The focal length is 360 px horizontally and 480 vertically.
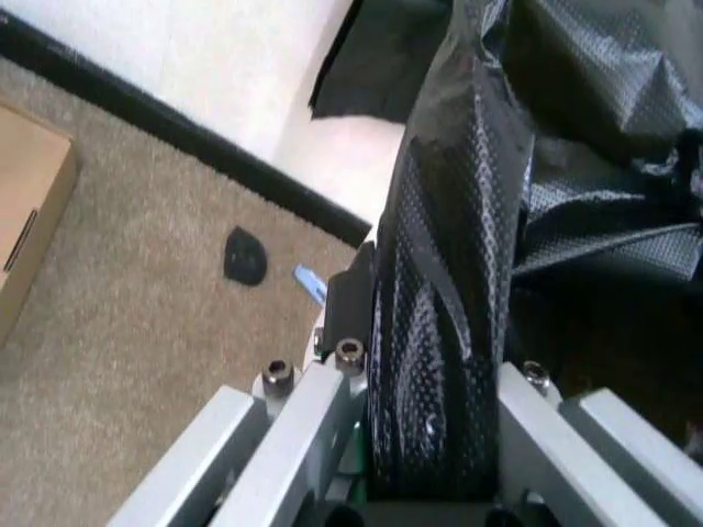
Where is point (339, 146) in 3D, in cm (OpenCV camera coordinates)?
(-1.2, -11.3, 45.5)

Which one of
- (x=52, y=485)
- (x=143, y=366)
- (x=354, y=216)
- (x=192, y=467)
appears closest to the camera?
(x=192, y=467)

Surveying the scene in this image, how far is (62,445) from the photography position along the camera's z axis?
328 mm

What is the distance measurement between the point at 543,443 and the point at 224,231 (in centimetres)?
47.3

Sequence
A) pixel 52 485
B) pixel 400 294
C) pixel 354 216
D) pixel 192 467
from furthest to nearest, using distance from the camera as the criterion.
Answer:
pixel 354 216, pixel 52 485, pixel 400 294, pixel 192 467

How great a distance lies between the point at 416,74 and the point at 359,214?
23.1 centimetres

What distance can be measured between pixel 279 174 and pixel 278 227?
64mm

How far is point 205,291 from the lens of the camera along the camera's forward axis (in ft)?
1.478

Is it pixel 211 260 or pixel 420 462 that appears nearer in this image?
pixel 420 462

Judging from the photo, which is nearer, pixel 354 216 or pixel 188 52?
pixel 188 52

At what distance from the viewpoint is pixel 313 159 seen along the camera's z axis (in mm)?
478

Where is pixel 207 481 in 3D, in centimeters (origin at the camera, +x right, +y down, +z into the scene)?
(-2.6, 3.0, 6.5)

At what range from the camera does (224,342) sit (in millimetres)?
445

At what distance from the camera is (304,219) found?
1.834 feet

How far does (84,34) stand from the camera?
370 millimetres

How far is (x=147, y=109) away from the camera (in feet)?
1.421

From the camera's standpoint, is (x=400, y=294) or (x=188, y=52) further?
(x=188, y=52)

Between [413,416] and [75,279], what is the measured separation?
424mm

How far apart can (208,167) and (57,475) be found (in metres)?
0.309

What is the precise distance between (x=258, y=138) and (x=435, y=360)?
1.392 ft

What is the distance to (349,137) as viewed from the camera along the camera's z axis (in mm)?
443

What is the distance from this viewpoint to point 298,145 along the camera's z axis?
46.1cm

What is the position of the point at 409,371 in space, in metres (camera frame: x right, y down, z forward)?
(0.014, 0.018, 0.082)
